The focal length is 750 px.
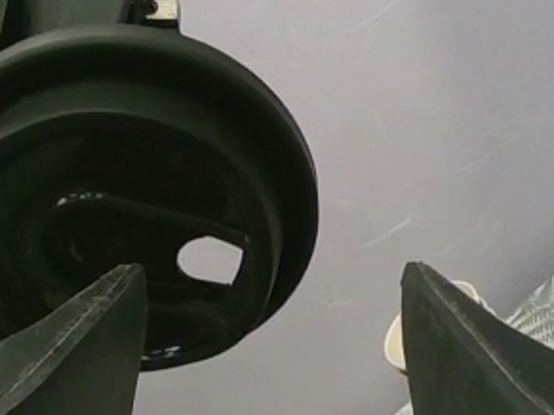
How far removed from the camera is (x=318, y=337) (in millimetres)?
808

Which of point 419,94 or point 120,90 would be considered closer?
point 120,90

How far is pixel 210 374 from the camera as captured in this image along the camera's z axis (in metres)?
0.798

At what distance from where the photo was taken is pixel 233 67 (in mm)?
151

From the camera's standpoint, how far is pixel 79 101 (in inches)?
5.74

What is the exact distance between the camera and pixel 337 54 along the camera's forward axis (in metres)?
0.740

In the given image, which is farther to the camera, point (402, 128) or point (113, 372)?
point (402, 128)

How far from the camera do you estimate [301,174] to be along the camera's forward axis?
15.8 cm

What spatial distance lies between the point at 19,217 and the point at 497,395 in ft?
0.362

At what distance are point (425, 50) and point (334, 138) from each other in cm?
12.9

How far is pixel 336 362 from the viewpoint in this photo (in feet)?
2.687

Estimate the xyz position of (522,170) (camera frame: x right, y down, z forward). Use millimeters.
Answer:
(265, -40, 804)

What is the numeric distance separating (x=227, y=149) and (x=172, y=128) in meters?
0.012

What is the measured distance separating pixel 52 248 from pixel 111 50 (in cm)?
4.7

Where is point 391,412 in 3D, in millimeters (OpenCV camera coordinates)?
(127, 227, 837)

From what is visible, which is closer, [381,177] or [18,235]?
[18,235]

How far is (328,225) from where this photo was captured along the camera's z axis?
30.64 inches

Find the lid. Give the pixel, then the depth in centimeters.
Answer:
(117, 198), 15.7 centimeters
